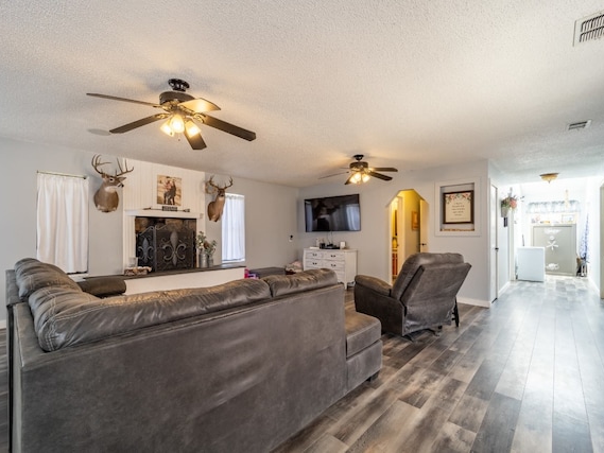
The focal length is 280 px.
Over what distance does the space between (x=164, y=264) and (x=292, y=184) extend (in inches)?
135

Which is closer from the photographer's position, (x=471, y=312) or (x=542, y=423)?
(x=542, y=423)

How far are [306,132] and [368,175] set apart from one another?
5.19 ft

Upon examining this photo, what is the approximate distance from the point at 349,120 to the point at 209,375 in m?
2.69

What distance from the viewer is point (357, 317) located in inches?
92.3

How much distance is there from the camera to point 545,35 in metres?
1.74

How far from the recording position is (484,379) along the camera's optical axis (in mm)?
2331

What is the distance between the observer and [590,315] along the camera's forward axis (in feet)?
13.3

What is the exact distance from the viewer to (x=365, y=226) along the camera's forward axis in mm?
6339

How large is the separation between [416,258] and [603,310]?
3.81m

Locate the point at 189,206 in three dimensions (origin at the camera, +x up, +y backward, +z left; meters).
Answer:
(0.37, -5.14, 2.04)

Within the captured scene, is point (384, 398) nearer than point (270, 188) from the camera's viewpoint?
Yes

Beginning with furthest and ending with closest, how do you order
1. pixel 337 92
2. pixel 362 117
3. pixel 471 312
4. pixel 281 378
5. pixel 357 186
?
pixel 357 186
pixel 471 312
pixel 362 117
pixel 337 92
pixel 281 378

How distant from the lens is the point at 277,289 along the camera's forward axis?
1.60m

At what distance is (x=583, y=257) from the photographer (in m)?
7.87

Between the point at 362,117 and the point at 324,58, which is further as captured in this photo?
the point at 362,117

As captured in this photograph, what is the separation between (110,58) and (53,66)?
0.49 metres

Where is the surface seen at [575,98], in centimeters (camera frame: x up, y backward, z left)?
(117, -255, -249)

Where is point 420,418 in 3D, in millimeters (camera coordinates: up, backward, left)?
(-1255, -1841, -778)

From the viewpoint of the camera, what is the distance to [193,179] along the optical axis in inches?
205

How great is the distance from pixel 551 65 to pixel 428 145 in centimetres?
188

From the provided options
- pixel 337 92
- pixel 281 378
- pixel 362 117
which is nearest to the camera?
pixel 281 378

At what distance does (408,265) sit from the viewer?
2.99 m
